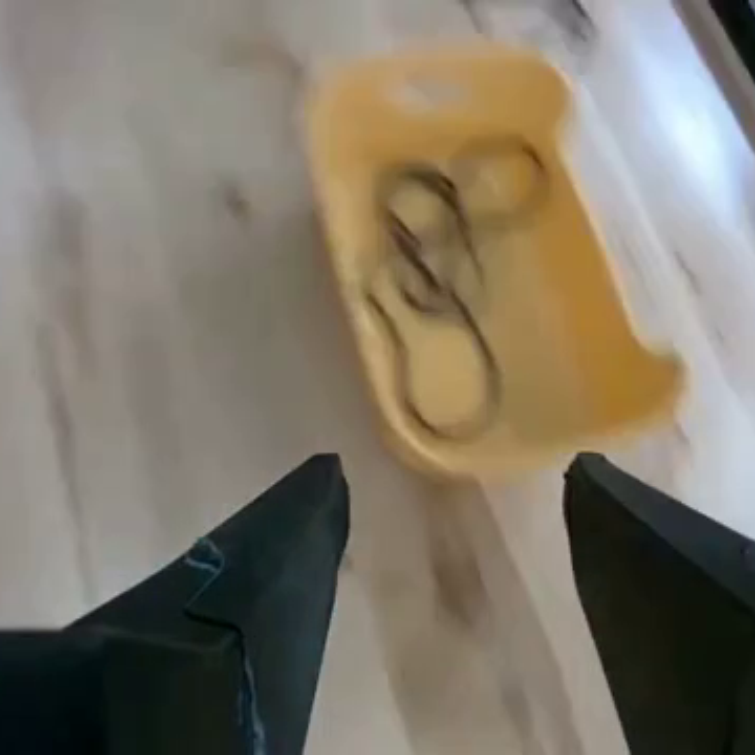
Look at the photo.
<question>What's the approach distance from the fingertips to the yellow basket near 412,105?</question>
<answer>Close to 18.8 cm.</answer>
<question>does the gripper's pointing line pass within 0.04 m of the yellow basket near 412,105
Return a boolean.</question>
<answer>False</answer>
